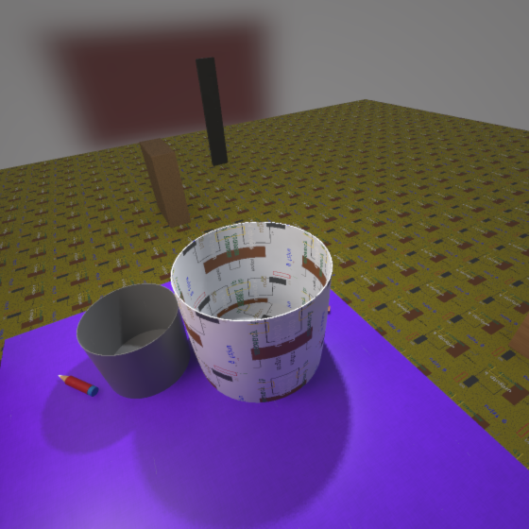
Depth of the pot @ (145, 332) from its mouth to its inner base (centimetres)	12.5
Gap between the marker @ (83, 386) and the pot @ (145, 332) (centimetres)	1.7
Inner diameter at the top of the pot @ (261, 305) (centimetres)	25.3
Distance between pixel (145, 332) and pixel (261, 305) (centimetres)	25.7
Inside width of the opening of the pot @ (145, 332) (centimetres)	16.5
